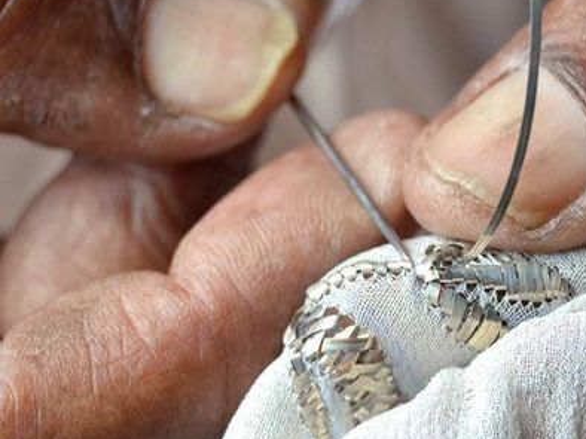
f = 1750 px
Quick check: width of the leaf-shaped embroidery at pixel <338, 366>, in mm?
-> 9 mm
